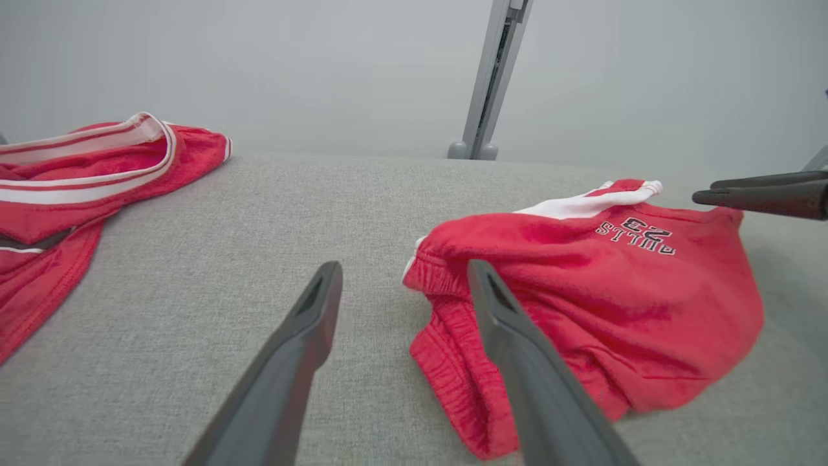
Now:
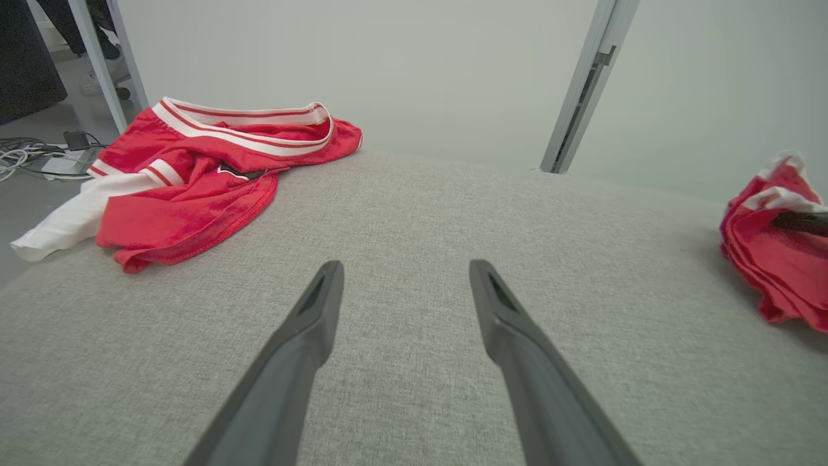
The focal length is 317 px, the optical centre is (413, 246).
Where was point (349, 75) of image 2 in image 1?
[224, 49]
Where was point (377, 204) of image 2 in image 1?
[236, 255]
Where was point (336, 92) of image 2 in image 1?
[211, 71]
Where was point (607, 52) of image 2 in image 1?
[518, 7]
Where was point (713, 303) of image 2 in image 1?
hidden
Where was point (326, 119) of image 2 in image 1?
[162, 133]
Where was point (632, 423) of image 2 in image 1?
out of view
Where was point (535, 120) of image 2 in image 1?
[452, 87]
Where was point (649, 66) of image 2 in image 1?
[565, 18]
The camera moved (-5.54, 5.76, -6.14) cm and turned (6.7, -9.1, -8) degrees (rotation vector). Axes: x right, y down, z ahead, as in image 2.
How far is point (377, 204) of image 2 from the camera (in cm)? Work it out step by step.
Match in image 1: (236, 255)
Lens distortion: small
Corrected for the turn = (236, 255) rotated by (-6.7, 9.1, 8) degrees = (294, 271)
Parallax in x = 294 − 377 = -83 px
Pixels from centre = 294 − 413 = -119 px
Depth = (focal length × move right − pixels from centre × move ahead) / parallax = (317 × (-5.54) − (-119) × (-6.14)) / (-83) = (-1756.18 − 730.66) / (-83) = -2486.84 / (-83) = 30.0 cm
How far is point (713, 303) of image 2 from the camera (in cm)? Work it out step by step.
Match in image 1: hidden, so can't triangulate
Estimated depth ≈ 22.7 cm
